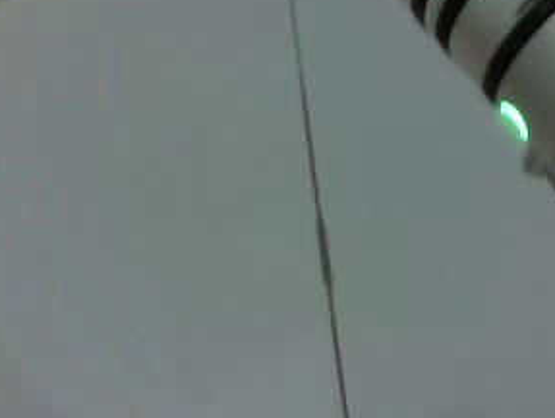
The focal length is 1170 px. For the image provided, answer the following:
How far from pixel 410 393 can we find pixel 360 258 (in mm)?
94

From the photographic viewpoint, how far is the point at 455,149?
0.743 metres

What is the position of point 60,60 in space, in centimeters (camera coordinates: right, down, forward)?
(-13.4, -9.1, 73.1)

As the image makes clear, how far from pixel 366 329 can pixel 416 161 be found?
0.368 ft

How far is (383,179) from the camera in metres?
0.741

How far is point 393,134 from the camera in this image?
2.427 feet

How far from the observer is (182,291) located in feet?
2.429

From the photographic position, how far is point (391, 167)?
0.741 metres

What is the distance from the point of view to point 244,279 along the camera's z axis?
74.1 centimetres

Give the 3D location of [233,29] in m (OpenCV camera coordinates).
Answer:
(-0.028, -0.111, 0.732)

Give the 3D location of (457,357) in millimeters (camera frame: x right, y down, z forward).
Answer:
(116, 96, 751)

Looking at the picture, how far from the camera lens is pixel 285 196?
73.9 centimetres

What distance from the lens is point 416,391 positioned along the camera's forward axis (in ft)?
2.464

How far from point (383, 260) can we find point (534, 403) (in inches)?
5.38

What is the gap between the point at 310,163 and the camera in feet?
2.419

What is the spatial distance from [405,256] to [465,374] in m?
0.087

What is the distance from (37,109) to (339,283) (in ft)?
0.714

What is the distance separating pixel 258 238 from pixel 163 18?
0.149 m
